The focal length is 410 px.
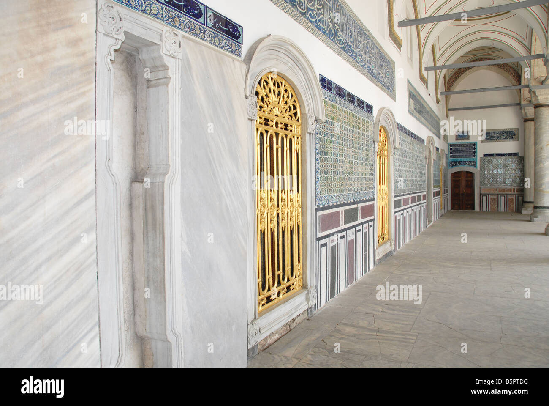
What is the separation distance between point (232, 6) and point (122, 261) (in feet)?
5.08

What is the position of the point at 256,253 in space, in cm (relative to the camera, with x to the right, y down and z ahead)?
(-12, 32, 266)

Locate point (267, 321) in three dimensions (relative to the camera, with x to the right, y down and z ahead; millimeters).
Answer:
(-49, 785, 2760)

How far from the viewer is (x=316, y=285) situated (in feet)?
11.7

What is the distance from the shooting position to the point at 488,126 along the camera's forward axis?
49.1 ft

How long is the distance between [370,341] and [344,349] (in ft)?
0.80

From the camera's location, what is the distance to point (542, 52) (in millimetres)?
10492

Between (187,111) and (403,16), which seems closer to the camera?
(187,111)

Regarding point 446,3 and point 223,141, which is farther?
point 446,3

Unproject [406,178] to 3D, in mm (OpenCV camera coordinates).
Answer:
(2396, -442, 7555)

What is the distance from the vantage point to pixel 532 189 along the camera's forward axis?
13547 mm

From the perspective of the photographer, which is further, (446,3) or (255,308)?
(446,3)

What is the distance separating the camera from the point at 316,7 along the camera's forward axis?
11.8 ft

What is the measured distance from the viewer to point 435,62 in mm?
11859

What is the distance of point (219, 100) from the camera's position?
7.18 feet

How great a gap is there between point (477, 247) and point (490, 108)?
33.8 ft

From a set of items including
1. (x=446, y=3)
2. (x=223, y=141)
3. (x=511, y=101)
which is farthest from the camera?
(x=511, y=101)

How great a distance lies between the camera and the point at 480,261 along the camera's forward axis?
18.1 ft

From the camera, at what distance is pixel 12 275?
50.4 inches

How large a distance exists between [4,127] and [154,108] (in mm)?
714

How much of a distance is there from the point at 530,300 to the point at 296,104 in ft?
8.92

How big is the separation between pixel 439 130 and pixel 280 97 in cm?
1158

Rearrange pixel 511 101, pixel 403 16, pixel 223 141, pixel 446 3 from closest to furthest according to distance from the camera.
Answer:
pixel 223 141
pixel 403 16
pixel 446 3
pixel 511 101
